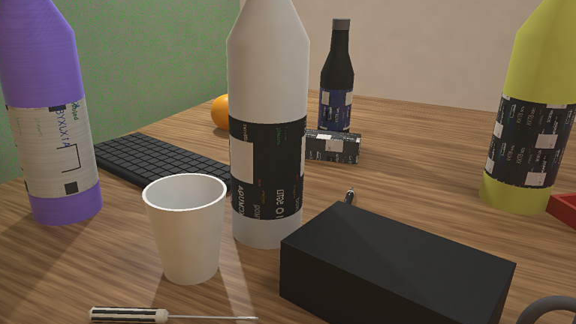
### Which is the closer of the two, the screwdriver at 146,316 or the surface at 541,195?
the screwdriver at 146,316

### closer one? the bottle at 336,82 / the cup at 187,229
the cup

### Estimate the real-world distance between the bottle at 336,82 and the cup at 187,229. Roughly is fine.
approximately 441mm

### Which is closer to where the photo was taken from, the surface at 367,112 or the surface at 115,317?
the surface at 115,317

